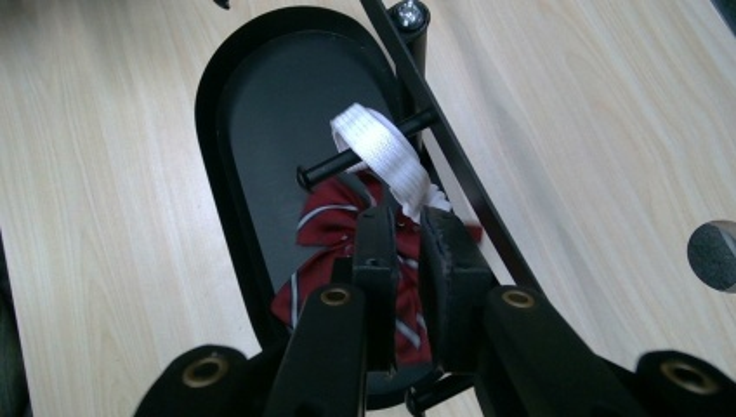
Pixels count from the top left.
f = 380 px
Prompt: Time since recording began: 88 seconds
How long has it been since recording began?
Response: 88 seconds

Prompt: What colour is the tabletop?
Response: The tabletop is a light beige wood colour.

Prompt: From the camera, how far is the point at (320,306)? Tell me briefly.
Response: Depth: 0.066 metres.

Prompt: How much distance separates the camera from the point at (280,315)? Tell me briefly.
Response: Estimated at 0.275 metres.

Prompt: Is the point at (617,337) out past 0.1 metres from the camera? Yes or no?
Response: Yes.

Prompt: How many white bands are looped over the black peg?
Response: One

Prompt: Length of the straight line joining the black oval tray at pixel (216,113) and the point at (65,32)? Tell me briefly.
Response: Looks like 0.182 metres.

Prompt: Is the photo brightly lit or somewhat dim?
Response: Somewhat dim

